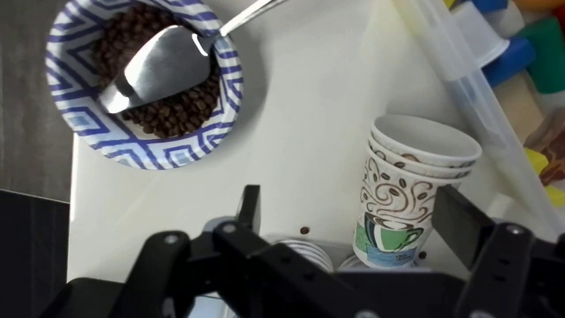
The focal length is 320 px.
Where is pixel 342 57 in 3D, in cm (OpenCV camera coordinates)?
(5.2, -9.3, 29.2)

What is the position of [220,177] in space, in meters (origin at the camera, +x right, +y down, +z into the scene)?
(-0.066, 0.017, 0.327)

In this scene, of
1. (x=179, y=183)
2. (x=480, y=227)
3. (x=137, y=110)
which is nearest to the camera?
(x=480, y=227)

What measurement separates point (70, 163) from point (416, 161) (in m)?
1.335

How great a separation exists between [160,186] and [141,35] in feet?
0.470

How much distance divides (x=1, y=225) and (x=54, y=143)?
1.483 ft

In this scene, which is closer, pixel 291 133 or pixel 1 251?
pixel 291 133

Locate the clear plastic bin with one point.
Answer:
(492, 128)

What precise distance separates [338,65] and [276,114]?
72mm

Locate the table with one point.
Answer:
(304, 111)

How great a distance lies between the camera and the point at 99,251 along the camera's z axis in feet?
1.157

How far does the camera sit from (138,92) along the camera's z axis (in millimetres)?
273

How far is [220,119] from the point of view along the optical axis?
0.272m

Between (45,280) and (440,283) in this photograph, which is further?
(45,280)

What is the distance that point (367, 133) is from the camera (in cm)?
31.9

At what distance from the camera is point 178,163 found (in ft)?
0.921

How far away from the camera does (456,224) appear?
138 millimetres

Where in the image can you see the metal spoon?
(167, 66)

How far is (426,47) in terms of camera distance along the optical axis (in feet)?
0.922

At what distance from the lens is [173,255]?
0.099m
